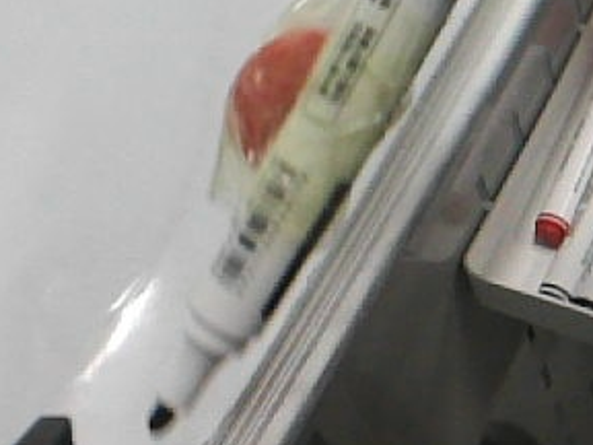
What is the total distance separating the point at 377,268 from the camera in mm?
309

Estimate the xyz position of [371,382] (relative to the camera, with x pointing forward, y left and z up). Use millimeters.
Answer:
(418, -31, -66)

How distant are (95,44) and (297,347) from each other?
0.106 metres

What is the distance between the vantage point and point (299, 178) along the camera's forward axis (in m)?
0.165

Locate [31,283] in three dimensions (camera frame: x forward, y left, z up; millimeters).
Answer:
(271, 71, -16)

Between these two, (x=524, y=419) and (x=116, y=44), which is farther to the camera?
(x=524, y=419)

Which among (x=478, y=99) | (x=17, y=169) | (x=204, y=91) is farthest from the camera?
(x=478, y=99)

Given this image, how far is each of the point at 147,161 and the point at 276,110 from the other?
5.07 inches

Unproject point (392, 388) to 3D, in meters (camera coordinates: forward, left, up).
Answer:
(0.434, -0.041, -0.071)

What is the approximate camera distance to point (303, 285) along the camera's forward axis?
300 millimetres

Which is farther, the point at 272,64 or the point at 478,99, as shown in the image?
the point at 478,99

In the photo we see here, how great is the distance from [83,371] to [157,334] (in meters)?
0.023

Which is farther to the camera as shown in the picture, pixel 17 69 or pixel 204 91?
pixel 204 91

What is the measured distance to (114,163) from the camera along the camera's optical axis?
286mm

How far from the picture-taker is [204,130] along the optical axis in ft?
0.978

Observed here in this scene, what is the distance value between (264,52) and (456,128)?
0.168 metres

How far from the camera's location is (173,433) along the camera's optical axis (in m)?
0.278

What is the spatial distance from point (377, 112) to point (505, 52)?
196 mm

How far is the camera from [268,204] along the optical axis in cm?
16.7

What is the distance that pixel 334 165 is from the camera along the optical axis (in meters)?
0.165

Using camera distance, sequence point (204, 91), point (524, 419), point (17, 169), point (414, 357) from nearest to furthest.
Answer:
point (17, 169)
point (204, 91)
point (414, 357)
point (524, 419)

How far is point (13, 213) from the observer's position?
0.895 ft

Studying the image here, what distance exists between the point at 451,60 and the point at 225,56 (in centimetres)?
7.8
